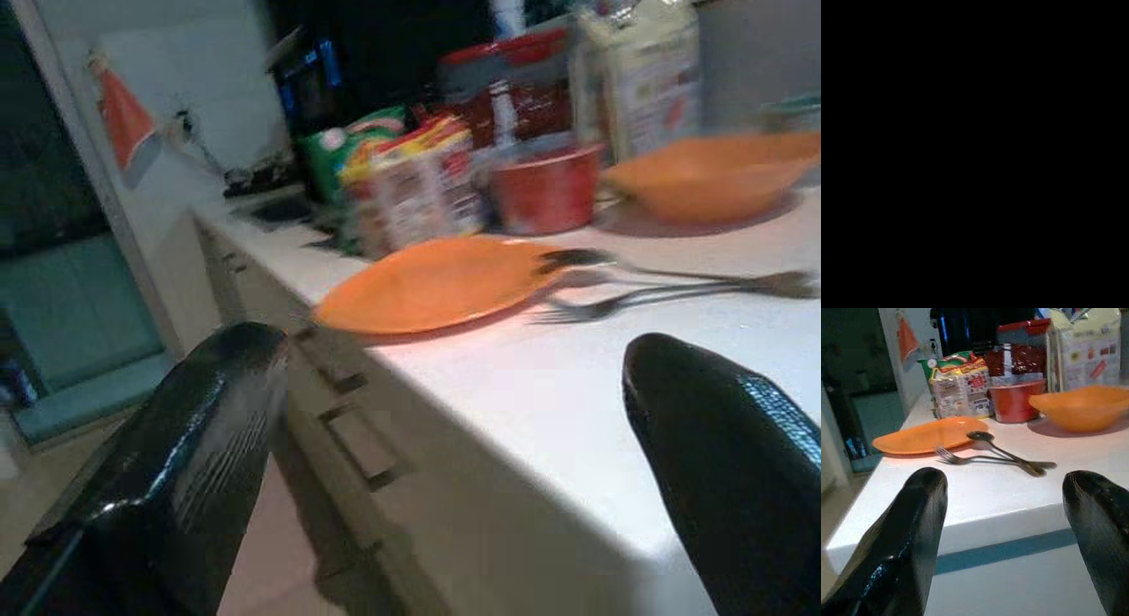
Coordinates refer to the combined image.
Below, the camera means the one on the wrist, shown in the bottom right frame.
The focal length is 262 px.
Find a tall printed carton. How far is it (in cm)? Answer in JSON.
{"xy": [1087, 348], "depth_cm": 52.3}
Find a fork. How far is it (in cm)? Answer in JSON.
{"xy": [972, 459], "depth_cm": 38.6}
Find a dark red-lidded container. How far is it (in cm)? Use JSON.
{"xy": [1019, 350], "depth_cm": 59.6}
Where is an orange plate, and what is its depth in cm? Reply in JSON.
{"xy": [931, 436], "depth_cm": 54.0}
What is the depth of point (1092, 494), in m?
0.080
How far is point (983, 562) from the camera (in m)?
0.283
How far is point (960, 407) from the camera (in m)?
0.615
